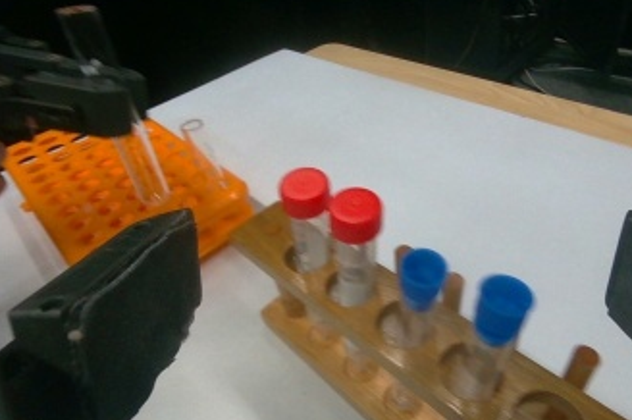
Along the viewing direction, how far away is the blue cap located at (505, 295)? No need to be exact.
Answer: 13 centimetres
Next: overall length of the blue cap located at (505, 295). No need to be exact.
Answer: 2 centimetres
distance from camera to the orange rack? No need to be exact.
Answer: 36 centimetres
